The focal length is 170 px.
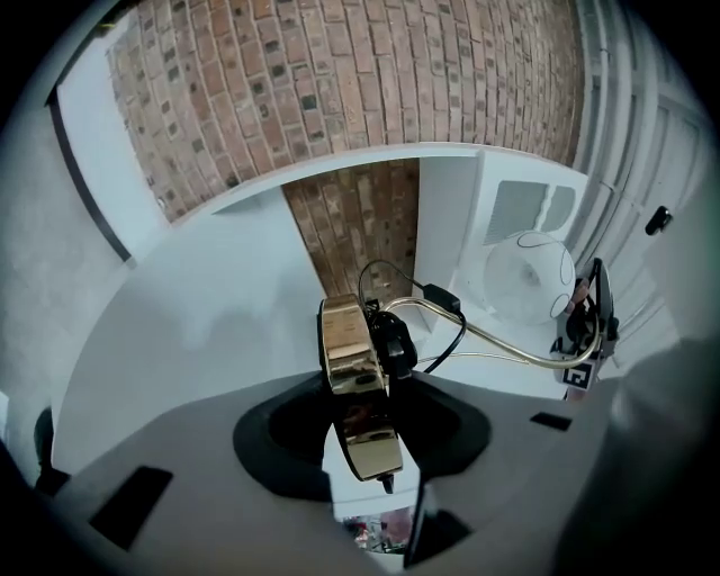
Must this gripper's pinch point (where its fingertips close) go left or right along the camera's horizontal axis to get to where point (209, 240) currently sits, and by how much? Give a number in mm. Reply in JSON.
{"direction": "left", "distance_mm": 259}

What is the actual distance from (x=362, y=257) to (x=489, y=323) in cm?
97.7

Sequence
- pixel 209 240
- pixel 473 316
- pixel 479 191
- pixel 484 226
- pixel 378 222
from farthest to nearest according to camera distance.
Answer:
pixel 473 316
pixel 378 222
pixel 484 226
pixel 479 191
pixel 209 240

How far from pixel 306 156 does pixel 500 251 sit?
65.6cm

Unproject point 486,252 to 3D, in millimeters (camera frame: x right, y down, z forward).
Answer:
(359, -96, 413)

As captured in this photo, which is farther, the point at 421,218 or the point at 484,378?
the point at 484,378

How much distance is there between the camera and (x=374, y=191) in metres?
0.555

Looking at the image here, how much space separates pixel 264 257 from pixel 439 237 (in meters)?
0.515

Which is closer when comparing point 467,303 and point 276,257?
point 276,257

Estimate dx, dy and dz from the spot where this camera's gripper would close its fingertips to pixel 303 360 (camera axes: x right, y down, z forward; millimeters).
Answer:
(-192, 186, 394)

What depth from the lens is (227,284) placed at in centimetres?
25.5

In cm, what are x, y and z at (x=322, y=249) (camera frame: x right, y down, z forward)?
(-15.7, -15.3, 68.0)

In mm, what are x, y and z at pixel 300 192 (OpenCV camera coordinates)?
(-198, -311, 506)

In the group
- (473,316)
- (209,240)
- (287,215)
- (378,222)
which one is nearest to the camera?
(209,240)

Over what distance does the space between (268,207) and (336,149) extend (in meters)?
0.275

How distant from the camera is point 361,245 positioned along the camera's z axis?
0.708 m

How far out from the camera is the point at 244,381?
0.226m

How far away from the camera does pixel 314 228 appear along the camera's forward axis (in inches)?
24.01

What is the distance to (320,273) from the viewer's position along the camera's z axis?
767 millimetres

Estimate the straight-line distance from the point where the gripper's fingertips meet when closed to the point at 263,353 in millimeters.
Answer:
301

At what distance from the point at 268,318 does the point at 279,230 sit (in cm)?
28.5

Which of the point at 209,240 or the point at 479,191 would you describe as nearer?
the point at 209,240

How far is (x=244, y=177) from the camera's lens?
419 millimetres

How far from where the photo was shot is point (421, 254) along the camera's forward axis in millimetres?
661

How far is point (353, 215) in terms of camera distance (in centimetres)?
60.7

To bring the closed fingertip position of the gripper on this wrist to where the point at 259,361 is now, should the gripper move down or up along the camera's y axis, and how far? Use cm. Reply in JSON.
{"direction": "down", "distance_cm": 9.4}

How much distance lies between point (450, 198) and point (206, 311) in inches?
21.80
